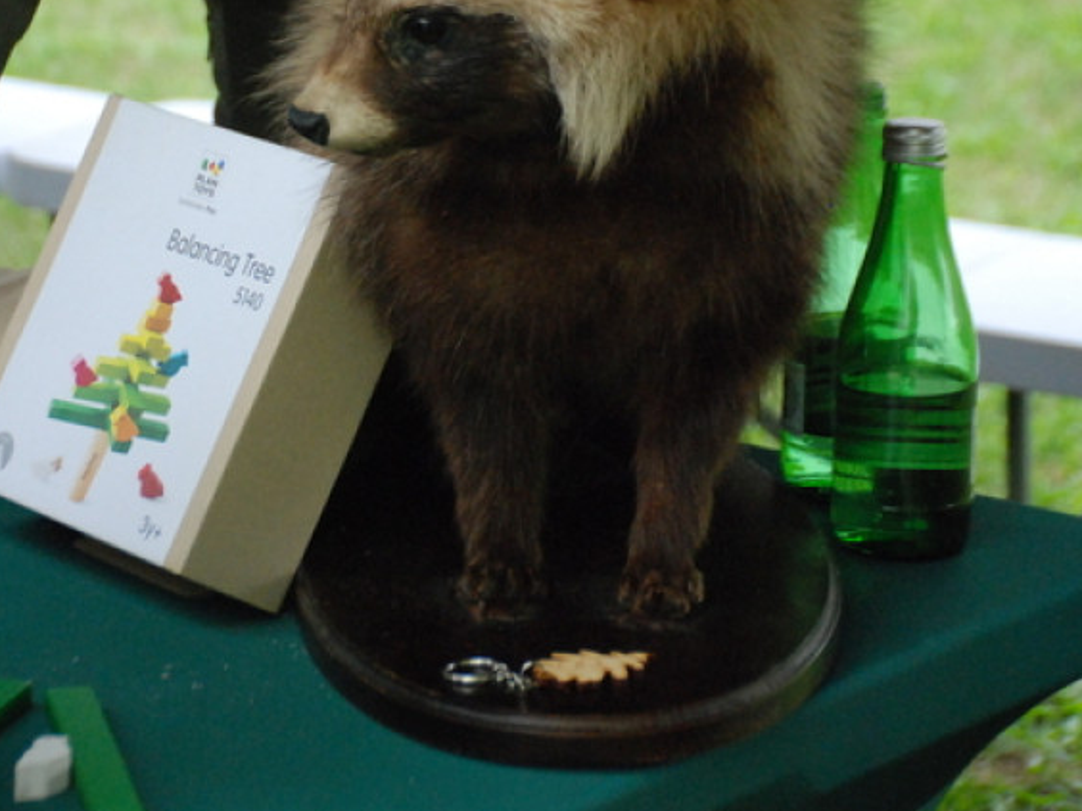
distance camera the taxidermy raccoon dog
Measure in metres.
1.17
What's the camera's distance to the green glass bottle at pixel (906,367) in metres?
1.40
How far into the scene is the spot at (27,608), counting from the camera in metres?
1.36
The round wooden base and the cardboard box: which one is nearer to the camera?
round wooden base
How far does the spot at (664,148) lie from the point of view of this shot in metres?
1.20
